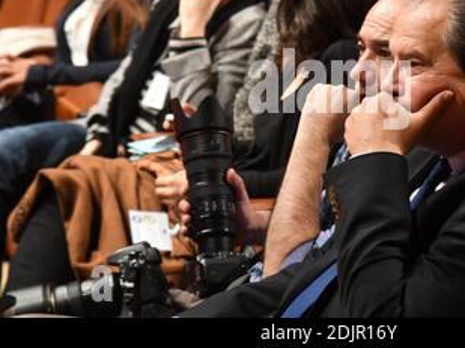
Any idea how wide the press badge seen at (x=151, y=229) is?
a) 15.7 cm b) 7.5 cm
b

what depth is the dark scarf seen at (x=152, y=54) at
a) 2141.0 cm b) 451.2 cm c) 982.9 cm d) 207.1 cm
b

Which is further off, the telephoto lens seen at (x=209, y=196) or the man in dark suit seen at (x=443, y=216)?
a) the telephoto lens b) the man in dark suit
a

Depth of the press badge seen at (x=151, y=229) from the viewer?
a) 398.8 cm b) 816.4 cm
a

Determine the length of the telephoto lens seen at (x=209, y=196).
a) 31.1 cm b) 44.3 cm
a

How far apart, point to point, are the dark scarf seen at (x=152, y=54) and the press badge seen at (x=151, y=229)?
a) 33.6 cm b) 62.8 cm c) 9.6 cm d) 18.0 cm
b

